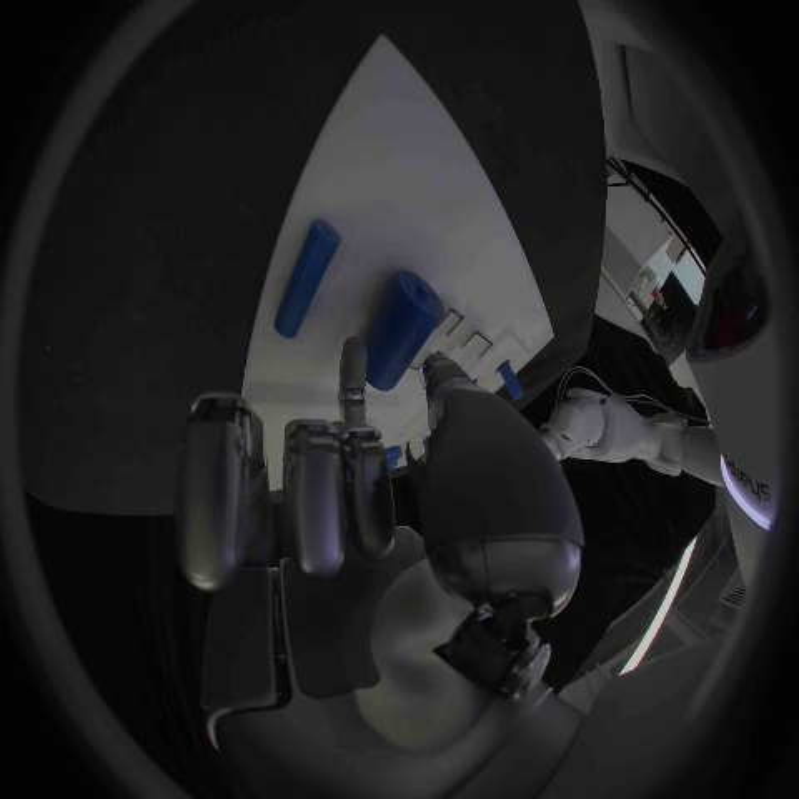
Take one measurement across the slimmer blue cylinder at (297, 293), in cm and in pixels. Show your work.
Real size ≈ 4.7 cm
Edge pixels: (279, 333), (329, 226)
Size in pixels = √((329 − 279)² + (333 − 226)²) = 118 px
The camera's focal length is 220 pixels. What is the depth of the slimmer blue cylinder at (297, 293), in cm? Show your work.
Distance = focal length × real size / size in pixels = 220 × 4.7 / 118 = 8.8 cm
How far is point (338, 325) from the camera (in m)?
0.129
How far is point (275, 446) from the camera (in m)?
0.198
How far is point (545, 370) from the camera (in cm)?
42.0
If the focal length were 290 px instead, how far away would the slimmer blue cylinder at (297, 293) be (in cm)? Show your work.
Distance = focal length × real size / size in pixels = 290 × 4.7 / 118 = 11.6 cm
